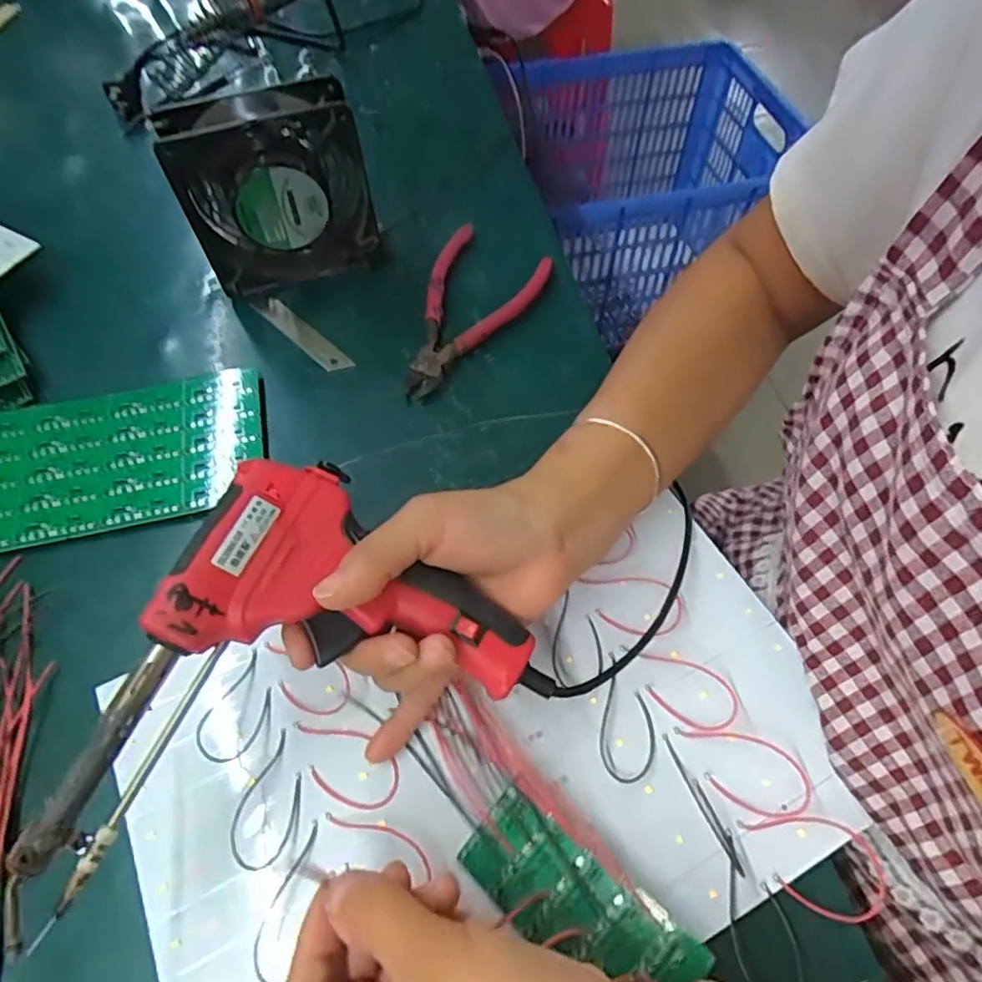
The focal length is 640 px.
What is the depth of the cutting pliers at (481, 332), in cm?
45.6
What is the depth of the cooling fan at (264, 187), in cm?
44.4
